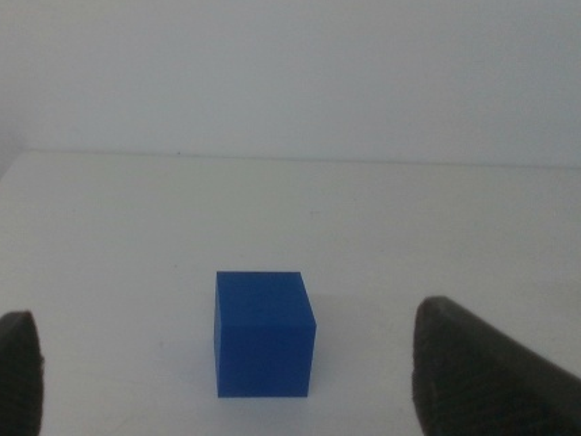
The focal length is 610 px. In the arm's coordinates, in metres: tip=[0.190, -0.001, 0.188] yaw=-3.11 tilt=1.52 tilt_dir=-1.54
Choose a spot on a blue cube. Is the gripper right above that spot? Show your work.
Blue cube: pixel (263, 332)
Spot straight below the gripper: below the picture
Offset right in the picture ≈ 0.025 m
Offset up in the picture ≈ 0.164 m
Picture right, in the arm's axes = (cos(yaw), sin(yaw)) = (cos(-3.11), sin(-3.11)) = (-1.000, -0.032)
Picture up, in the arm's axes = (-sin(yaw), cos(yaw)) = (0.032, -1.000)
Move = offset right × picture right + offset up × picture up = 0.025 × (-1.000, -0.032) + 0.164 × (0.032, -1.000) = (-0.020, -0.165) m
New position = tip + move = (0.190, -0.001) + (-0.020, -0.165) = (0.170, -0.166) m
Length of the move = √((-0.020)² + (-0.165)²) = 0.166 m
Lined up (within 0.02 m)? 0.166 ≥ 0.02, so no
